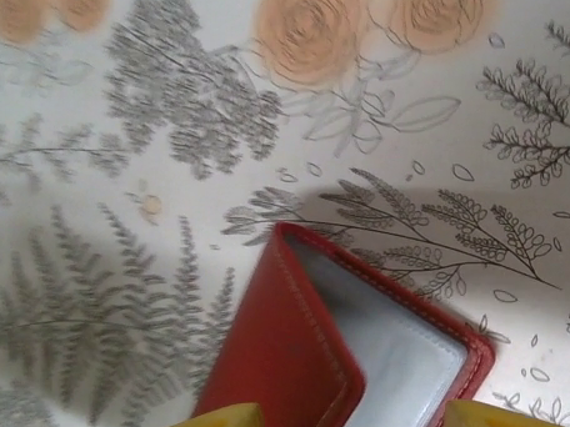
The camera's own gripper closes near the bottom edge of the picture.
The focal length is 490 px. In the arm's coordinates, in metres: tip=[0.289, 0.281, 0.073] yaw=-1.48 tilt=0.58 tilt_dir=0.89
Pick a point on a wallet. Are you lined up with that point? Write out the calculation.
Wallet: at (351, 363)
Going straight down, the gripper lands at: (354, 423)
Error right in the picture ~ -0.002 m
Error up in the picture ~ 0.011 m
Picture right, in the arm's axes = (cos(yaw), sin(yaw)) = (cos(-1.48), sin(-1.48)) = (0.091, -0.996)
Picture up, in the arm's axes = (-sin(yaw), cos(yaw)) = (0.996, 0.091)
Move = error right * picture right + error up * picture up = -0.002 * (0.091, -0.996) + 0.011 * (0.996, 0.091) = (0.011, 0.003) m
Target = tip + move = (0.289, 0.281) + (0.011, 0.003) = (0.300, 0.284) m
Distance to move = sqrt(0.011**2 + 0.003**2) = 0.011 m
Lined up (within 0.02 m)? 0.011 < 0.02, so yes
